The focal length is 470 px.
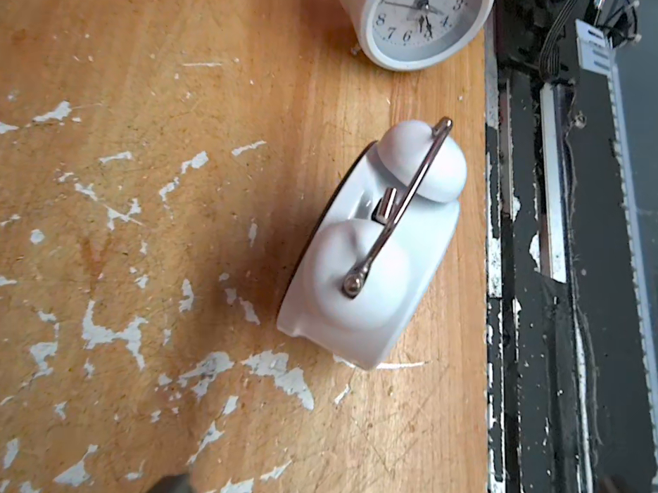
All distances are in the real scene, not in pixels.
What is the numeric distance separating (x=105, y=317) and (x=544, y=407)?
0.23 meters

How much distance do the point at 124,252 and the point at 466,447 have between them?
0.618 ft

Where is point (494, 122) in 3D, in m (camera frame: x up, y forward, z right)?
(0.080, 0.309, 0.114)

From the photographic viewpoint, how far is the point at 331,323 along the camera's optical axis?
0.15 metres

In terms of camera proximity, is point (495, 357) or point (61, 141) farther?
point (495, 357)

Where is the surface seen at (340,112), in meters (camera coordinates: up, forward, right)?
(0.074, 0.278, 0.009)

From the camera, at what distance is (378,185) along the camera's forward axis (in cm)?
16.7

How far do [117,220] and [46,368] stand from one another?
0.06 m

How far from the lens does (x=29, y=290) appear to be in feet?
0.70

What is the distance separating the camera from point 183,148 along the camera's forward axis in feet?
0.81

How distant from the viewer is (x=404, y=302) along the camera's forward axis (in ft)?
0.52

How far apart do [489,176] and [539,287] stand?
7.3 centimetres

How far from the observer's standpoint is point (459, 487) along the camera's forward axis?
233 mm

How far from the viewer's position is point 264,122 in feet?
0.86

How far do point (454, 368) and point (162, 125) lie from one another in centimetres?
19.2

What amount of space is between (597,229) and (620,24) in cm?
19.2

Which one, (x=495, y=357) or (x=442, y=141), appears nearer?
(x=442, y=141)

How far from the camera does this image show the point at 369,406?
23.4 cm

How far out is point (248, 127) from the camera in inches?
10.22

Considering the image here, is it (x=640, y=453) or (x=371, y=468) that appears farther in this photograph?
(x=640, y=453)

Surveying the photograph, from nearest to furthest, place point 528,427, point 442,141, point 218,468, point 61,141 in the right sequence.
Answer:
point 442,141 < point 218,468 < point 61,141 < point 528,427

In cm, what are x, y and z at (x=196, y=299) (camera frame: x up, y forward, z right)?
(-2.3, 22.9, -5.9)

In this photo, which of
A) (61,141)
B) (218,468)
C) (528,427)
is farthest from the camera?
(528,427)
